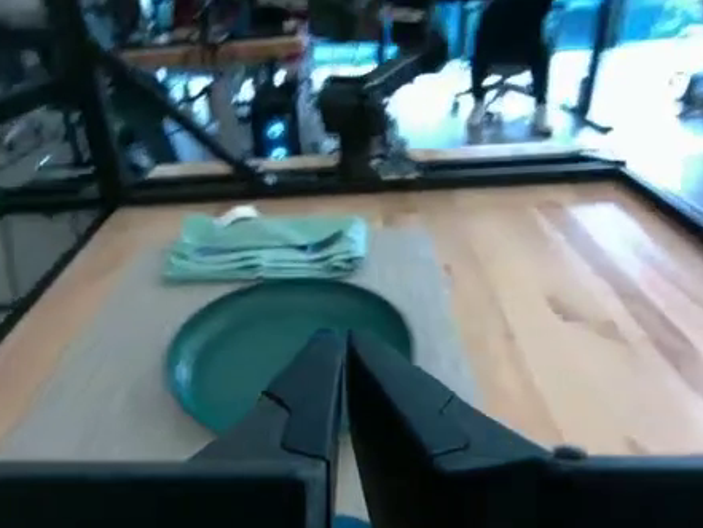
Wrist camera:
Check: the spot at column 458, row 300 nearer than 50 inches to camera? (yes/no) Yes
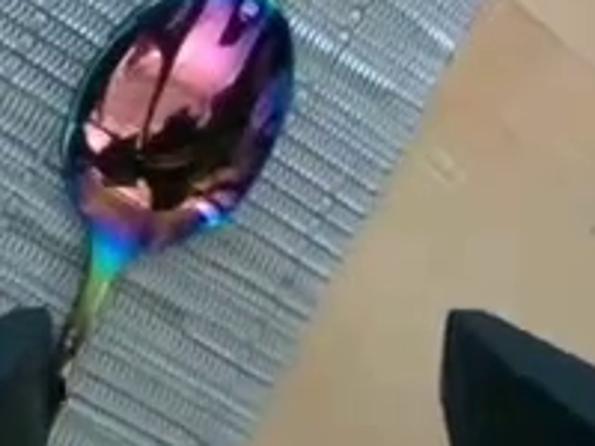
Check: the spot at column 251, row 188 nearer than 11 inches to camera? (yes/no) Yes
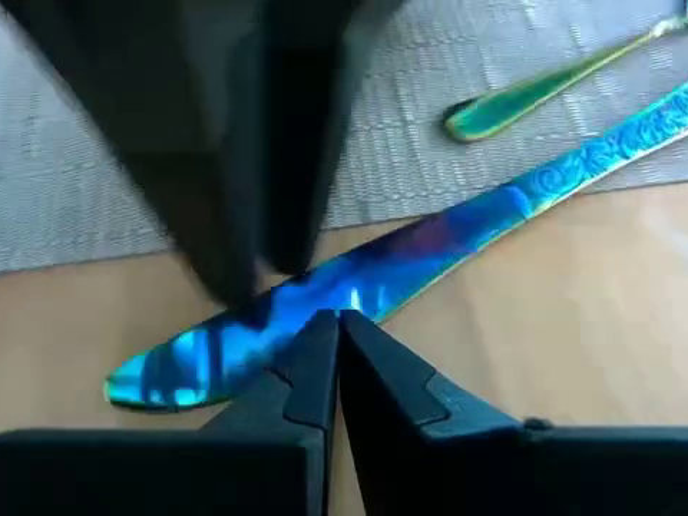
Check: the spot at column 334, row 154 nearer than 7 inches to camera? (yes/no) Yes
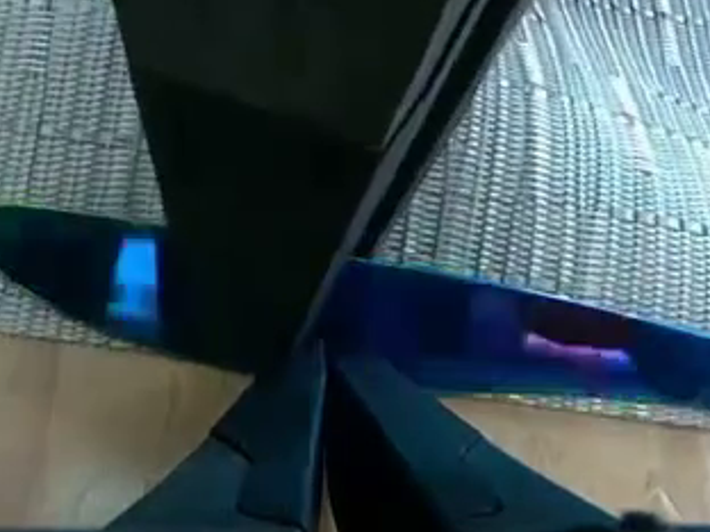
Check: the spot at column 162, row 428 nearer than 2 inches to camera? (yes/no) No
